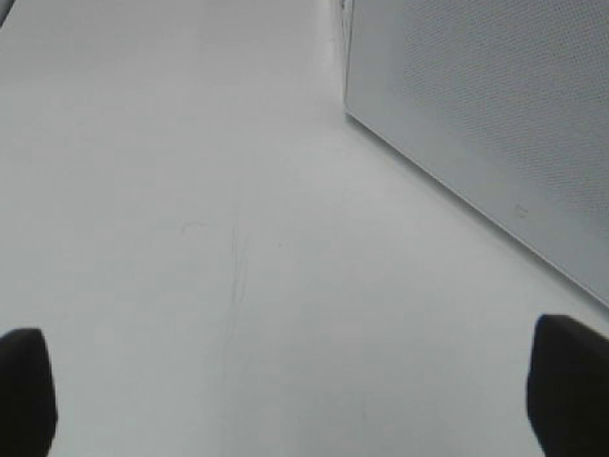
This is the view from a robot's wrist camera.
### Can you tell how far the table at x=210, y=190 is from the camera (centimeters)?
About 48.5 centimeters.

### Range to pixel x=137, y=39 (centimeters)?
Around 61.6 centimeters.

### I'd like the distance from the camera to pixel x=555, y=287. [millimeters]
The depth is 429 millimeters.

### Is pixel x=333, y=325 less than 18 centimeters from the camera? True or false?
false

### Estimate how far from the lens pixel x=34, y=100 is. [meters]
Approximately 0.555 meters.

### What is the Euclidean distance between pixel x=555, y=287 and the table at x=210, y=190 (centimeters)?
Approximately 25.4 centimeters.

